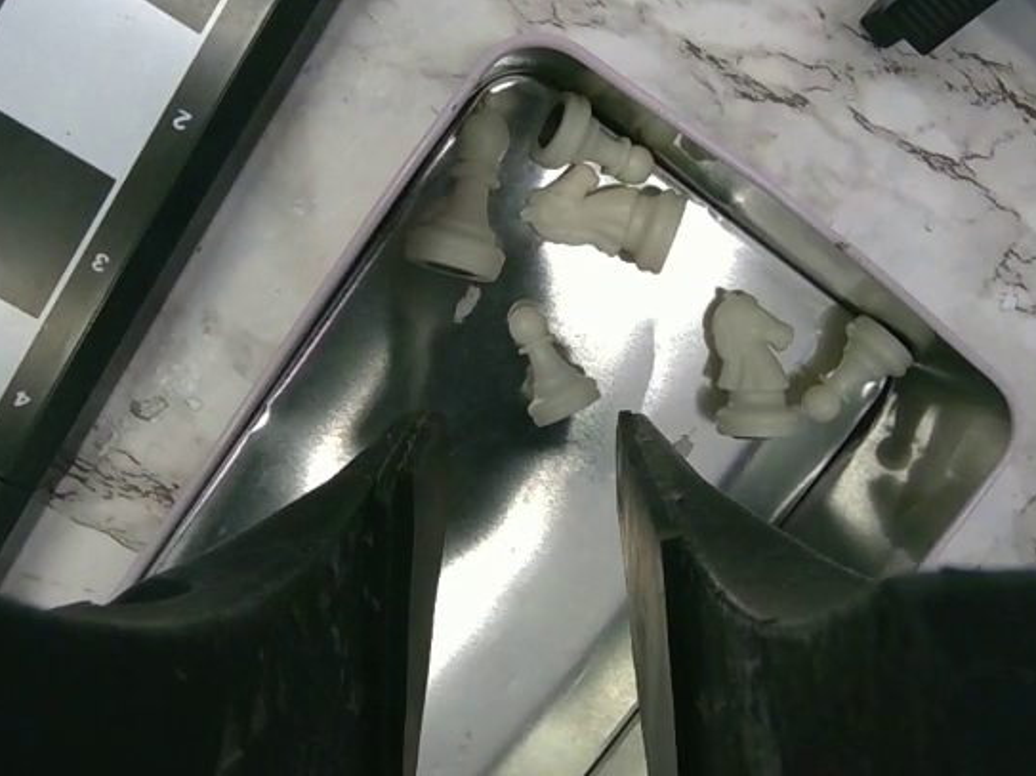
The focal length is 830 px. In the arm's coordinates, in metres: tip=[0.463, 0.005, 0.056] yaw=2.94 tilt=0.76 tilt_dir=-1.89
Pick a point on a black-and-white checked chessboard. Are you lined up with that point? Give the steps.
Black-and-white checked chessboard: pixel (27, 21)
Going straight down, the gripper lands at: (517, 389)
Error right in the picture ≈ -0.090 m
Error up in the picture ≈ 0.075 m
Picture right, in the arm's axes = (cos(yaw), sin(yaw)) = (cos(2.94), sin(2.94)) = (-0.980, 0.200)
Picture up, in the arm's axes = (-sin(yaw), cos(yaw)) = (-0.200, -0.980)
Move = error right × picture right + error up × picture up = -0.090 × (-0.980, 0.200) + 0.075 × (-0.200, -0.980) = (0.073, -0.091) m
Target = tip + move = (0.463, 0.005) + (0.073, -0.091) = (0.536, -0.086) m
Distance to move = √(0.073² + (-0.091)²) = 0.117 m
Lined up (within 0.02 m)? 0.117 ≥ 0.02, so no
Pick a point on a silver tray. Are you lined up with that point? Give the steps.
Silver tray: pixel (399, 347)
Going straight down, the gripper lands at: (517, 389)
Error right in the picture ≈ -0.026 m
Error up in the picture ≈ 0.010 m
Picture right, in the arm's axes = (cos(yaw), sin(yaw)) = (cos(2.94), sin(2.94)) = (-0.980, 0.200)
Picture up, in the arm's axes = (-sin(yaw), cos(yaw)) = (-0.200, -0.980)
Move = error right × picture right + error up × picture up = -0.026 × (-0.980, 0.200) + 0.010 × (-0.200, -0.980) = (0.023, -0.015) m
Target = tip + move = (0.463, 0.005) + (0.023, -0.015) = (0.486, -0.010) m
Distance to move = √(0.023² + (-0.015)²) = 0.027 m
Lined up (within 0.02 m)? 0.027 ≥ 0.02, so no
